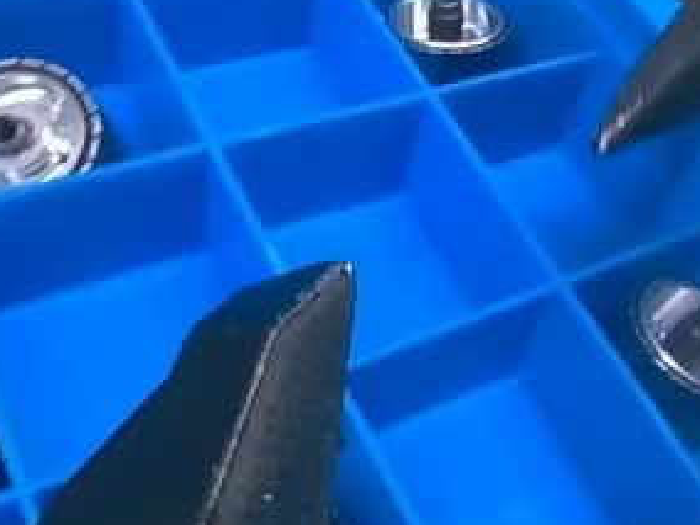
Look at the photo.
Depth comparison of the spot at pixel x=393, y=511 and the spot at pixel x=191, y=186: the farther is the spot at pixel x=191, y=186.
The spot at pixel x=28, y=13 sits 22.1 centimetres from the camera.
Relative to the camera, the spot at pixel x=151, y=454 sits at a depth of 7.1 centimetres.
The real-world distance between the spot at pixel x=11, y=215 and the spot at pixel x=151, y=454 is approximately 13.0 centimetres.
